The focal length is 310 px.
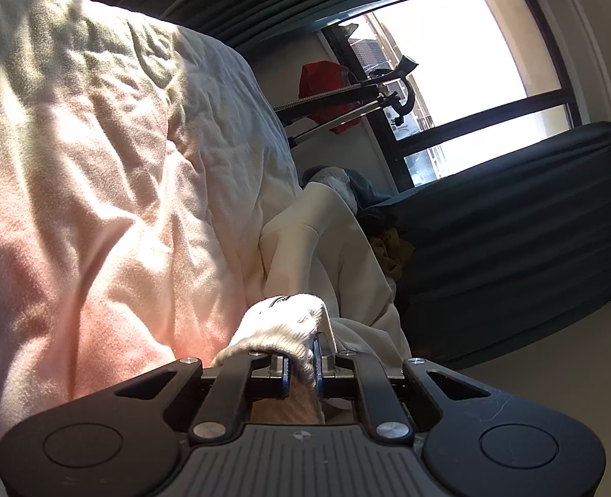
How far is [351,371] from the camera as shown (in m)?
0.097

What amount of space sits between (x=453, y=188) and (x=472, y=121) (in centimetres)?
49.7

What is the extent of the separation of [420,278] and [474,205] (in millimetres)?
540

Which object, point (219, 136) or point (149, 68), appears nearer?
point (149, 68)

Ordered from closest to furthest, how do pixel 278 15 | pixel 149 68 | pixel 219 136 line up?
pixel 149 68 → pixel 219 136 → pixel 278 15

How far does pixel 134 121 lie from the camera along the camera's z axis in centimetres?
21.1

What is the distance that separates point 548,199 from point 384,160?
1039 millimetres

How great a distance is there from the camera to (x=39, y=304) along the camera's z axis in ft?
0.352

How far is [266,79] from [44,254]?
5.284 ft

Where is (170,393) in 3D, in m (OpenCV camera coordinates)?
(-0.036, 0.038, 0.071)

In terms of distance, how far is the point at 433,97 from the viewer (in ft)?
5.044

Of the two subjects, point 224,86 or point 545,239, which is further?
point 545,239

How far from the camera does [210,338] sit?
0.232 m

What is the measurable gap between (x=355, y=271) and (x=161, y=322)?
324mm

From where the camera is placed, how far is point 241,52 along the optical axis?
130.9cm

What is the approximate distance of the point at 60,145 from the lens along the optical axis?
0.139 meters

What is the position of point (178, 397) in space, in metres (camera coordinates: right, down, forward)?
(-0.034, 0.039, 0.071)

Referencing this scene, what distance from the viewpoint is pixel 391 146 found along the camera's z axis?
1651mm

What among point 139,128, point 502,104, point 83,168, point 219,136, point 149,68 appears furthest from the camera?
point 502,104

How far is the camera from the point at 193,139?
0.953 feet

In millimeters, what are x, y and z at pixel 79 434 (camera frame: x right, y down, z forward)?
(-50, 40, 46)

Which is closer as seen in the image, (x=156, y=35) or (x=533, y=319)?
(x=156, y=35)

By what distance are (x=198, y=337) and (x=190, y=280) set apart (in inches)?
1.73
